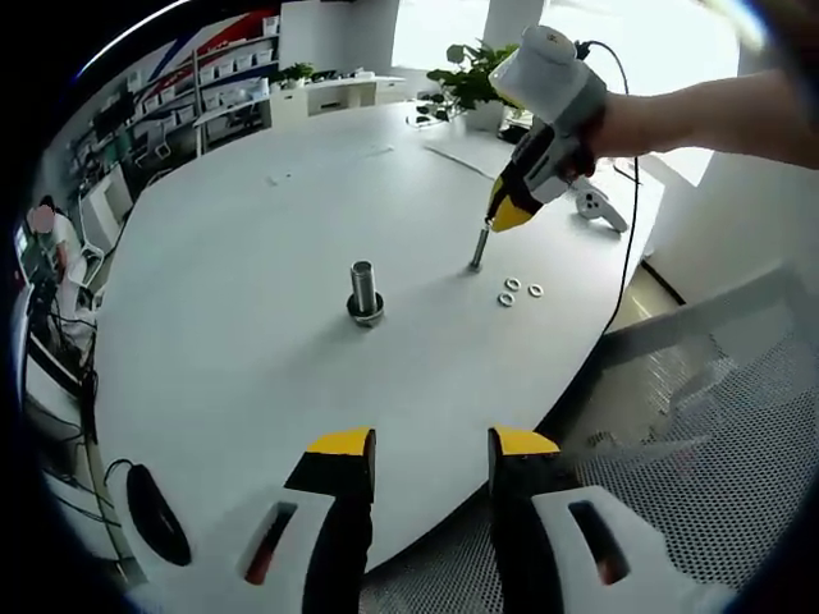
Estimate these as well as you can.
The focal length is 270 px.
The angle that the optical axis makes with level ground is 52 degrees.
